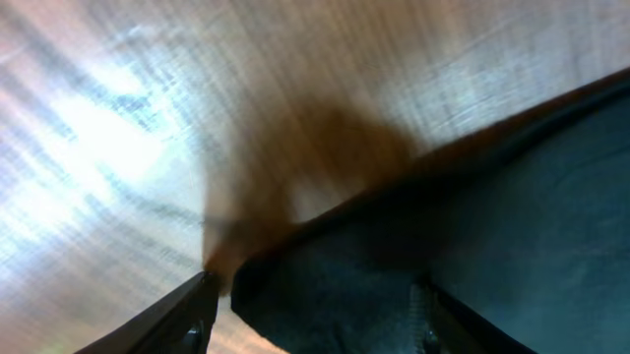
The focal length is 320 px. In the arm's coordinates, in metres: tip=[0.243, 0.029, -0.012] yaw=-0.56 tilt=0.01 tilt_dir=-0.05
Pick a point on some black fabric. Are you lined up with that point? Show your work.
Black fabric: pixel (508, 222)
Where the gripper would land: (312, 290)
Error right in the picture ≈ 0.050 m
Error up in the picture ≈ 0.026 m
Picture right, in the arm's axes = (cos(yaw), sin(yaw)) = (cos(-0.56), sin(-0.56)) = (0.847, -0.531)
Picture up, in the arm's axes = (-sin(yaw), cos(yaw)) = (0.531, 0.847)
Move = error right × picture right + error up × picture up = 0.050 × (0.847, -0.531) + 0.026 × (0.531, 0.847) = (0.056, -0.005) m
Target = tip + move = (0.243, 0.029) + (0.056, -0.005) = (0.299, 0.024) m
Length of the move = √(0.056² + (-0.005)²) = 0.056 m
Lined up (within 0.02 m)? 0.056 ≥ 0.02, so no
